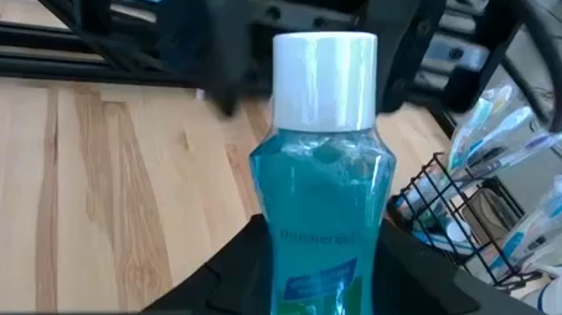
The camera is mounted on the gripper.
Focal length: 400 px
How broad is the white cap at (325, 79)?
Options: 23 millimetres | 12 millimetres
23 millimetres
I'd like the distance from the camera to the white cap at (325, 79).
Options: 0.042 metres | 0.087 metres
0.087 metres
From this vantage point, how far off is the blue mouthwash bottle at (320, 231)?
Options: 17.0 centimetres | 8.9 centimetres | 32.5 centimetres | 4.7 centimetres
8.9 centimetres
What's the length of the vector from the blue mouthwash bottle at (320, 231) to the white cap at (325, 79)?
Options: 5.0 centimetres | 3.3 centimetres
3.3 centimetres
